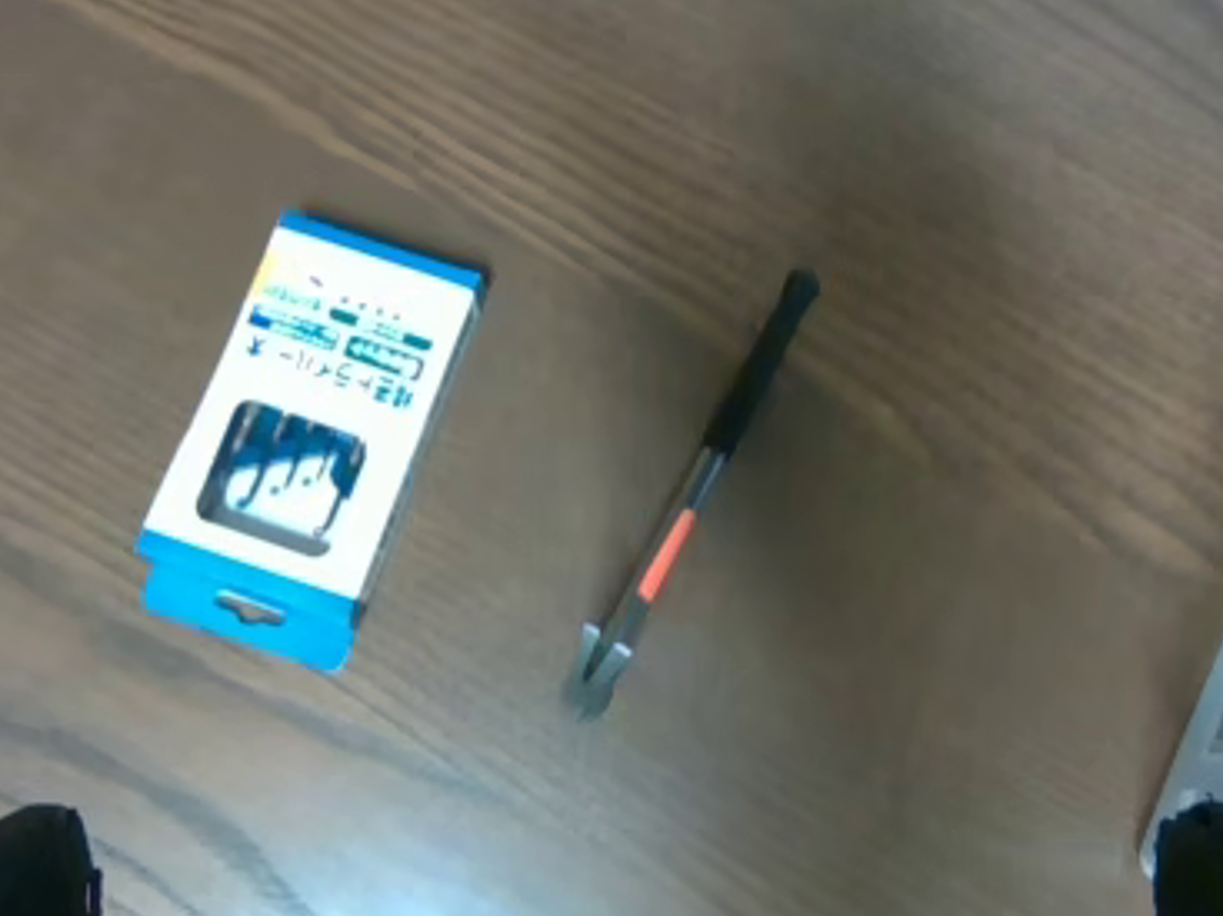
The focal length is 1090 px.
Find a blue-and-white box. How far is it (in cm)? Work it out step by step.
Position in the image: (281, 497)
Opposite edges: (228, 637), (379, 241)
Apparent span = sqrt((379 - 228)^2 + (637 - 241)^2) = 424 px
Actual span: about 15.1 cm
Distance = focal length * actual span / apparent span = 1090 * 15.1 / 424 = 38.8 cm
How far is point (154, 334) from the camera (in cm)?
40.4
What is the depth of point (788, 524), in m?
0.401
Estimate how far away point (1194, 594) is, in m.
0.404
